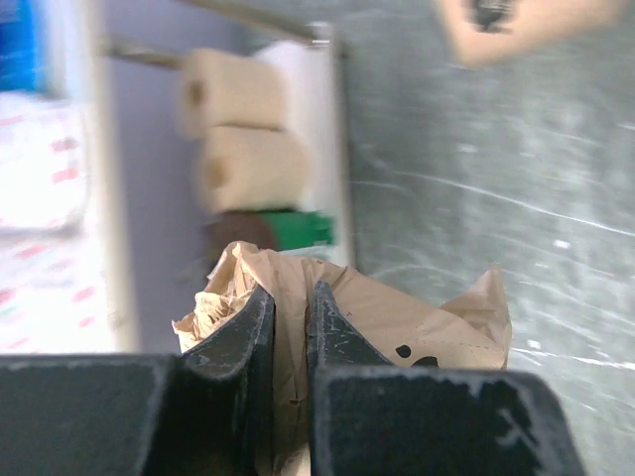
Input: What depth would a depth sensor at the camera report for the kraft-paper-wrapped roll at (397, 317)? Tell me briefly.
Output: Close to 13.8 centimetres.
Input: What depth would a depth sensor at the camera report for the point at (311, 216)? Tell me briefly.
Output: About 52.3 centimetres.
Input: Estimate depth: the point at (473, 270). Tell me briefly.
Output: I'd say 45.2 centimetres.
Input: Which of the point at (174, 449) and the point at (407, 239) is the camera farther from? Tell me briefly.
Output: The point at (407, 239) is farther.
